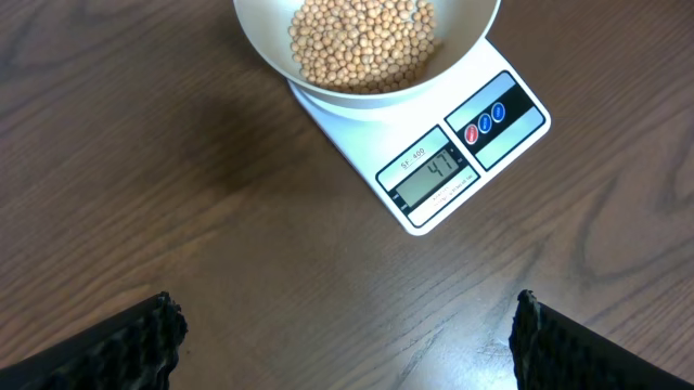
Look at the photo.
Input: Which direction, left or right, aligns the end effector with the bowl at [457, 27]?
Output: right
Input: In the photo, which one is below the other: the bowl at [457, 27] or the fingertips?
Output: the fingertips
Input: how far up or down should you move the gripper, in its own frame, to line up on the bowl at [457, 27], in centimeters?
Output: 6.9 cm up
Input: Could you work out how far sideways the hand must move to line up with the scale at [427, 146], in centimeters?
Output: 6.3 cm right
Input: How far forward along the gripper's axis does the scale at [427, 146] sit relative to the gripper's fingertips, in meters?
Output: 0.203 m
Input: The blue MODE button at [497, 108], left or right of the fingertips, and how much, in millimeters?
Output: 121 mm right
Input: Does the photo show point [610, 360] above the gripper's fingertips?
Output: no
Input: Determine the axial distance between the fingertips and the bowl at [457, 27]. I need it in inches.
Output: 7.9 in
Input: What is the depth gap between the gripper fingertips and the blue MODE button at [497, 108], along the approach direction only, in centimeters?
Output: 22.0 cm
